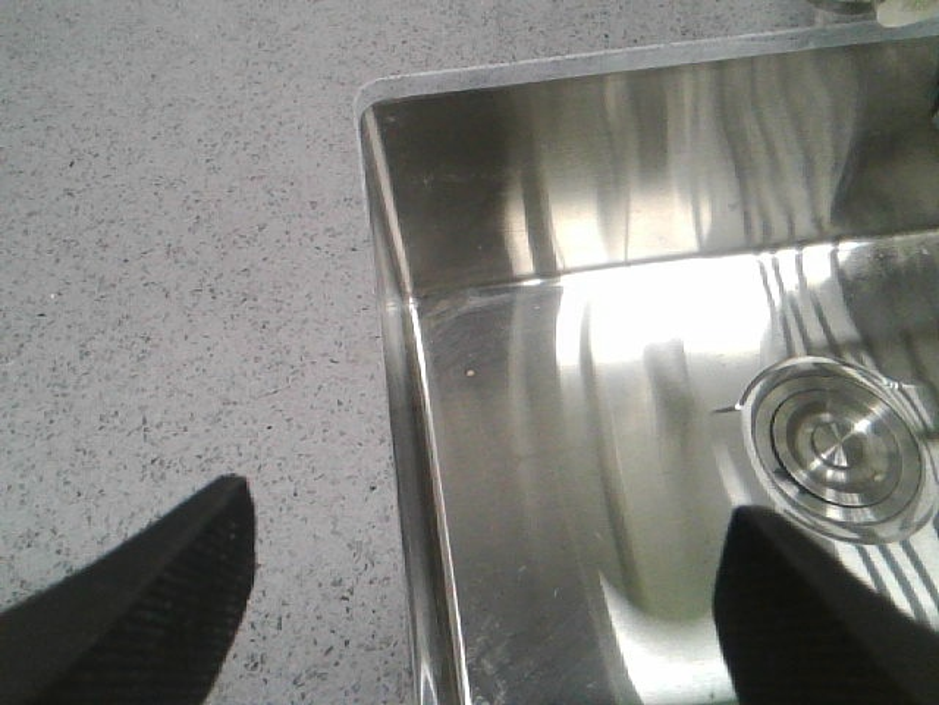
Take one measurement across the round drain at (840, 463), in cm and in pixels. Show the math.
Real span ≈ 12.6 cm
Endpoints: (820, 357), (856, 542)
Span in pixels = √((856 − 820)² + (542 − 357)²) = 188 px
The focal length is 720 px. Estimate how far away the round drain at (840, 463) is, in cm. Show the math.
Distance = focal length × real span ÷ span in pixels = 720 × 12.6 ÷ 188 = 48.3 cm
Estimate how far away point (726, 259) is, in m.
0.558
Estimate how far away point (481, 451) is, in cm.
47.0
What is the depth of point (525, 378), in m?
0.503
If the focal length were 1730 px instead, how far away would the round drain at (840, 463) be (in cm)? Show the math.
Distance = focal length × real span ÷ span in pixels = 1730 × 12.6 ÷ 188 = 115.9 cm
